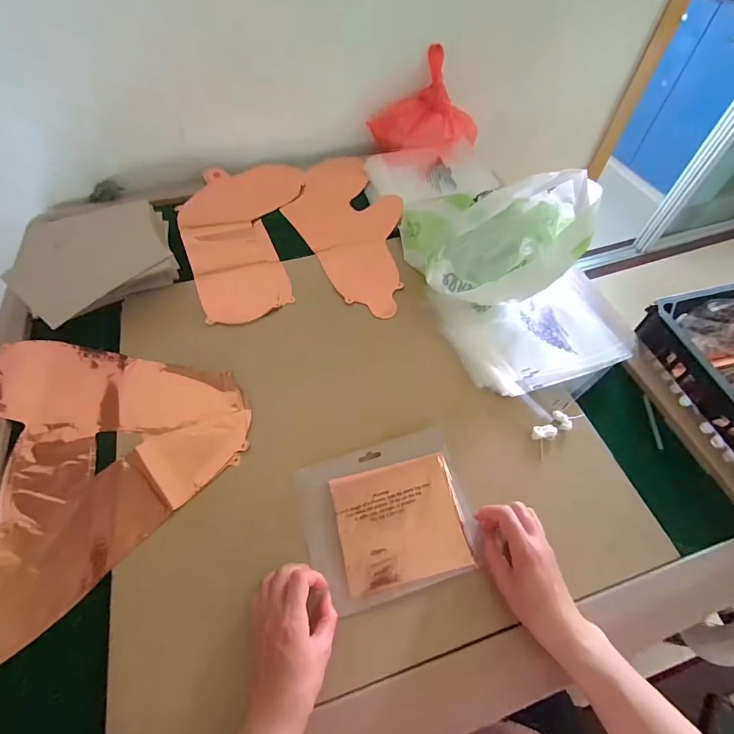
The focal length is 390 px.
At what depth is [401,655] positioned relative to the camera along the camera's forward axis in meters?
0.383

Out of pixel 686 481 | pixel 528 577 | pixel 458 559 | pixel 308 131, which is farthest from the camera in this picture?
pixel 308 131

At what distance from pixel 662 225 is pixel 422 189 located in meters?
1.599

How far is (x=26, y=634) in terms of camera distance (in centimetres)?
39.5

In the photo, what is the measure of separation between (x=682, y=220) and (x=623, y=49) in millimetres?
1086

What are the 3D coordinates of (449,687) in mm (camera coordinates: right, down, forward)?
(87, 338, 409)

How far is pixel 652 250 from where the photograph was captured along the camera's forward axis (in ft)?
6.035

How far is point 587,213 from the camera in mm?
551

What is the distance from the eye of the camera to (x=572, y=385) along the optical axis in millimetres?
540

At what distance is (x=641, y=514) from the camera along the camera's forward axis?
45.4cm

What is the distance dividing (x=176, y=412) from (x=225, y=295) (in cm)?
21.0

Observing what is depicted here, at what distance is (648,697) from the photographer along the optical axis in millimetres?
321

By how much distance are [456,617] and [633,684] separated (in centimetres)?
15.1

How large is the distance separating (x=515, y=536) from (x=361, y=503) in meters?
0.166

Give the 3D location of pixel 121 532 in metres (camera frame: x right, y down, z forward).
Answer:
(-0.278, 0.188, 0.439)

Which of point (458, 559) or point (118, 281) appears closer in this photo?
point (458, 559)

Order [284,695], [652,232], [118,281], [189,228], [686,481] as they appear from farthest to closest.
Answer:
[652,232], [189,228], [118,281], [686,481], [284,695]

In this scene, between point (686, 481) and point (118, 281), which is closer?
point (686, 481)

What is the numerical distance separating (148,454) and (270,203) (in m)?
0.526

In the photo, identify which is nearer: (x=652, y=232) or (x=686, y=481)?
(x=686, y=481)

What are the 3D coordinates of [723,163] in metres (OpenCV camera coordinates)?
(1.463, -0.836, 1.592)

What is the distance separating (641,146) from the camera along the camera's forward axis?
1976mm

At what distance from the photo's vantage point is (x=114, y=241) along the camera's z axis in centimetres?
61.8
